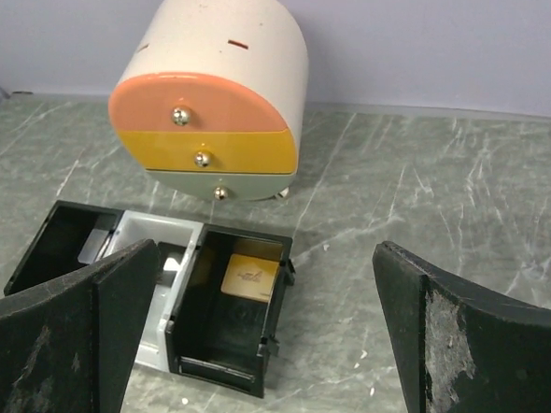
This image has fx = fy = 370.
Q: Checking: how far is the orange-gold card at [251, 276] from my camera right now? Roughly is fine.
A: 51 centimetres
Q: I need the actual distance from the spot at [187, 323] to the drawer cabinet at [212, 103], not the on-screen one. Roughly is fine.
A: 26 centimetres
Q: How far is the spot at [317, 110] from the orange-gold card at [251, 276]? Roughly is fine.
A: 32 centimetres
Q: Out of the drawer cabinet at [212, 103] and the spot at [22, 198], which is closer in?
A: the drawer cabinet at [212, 103]
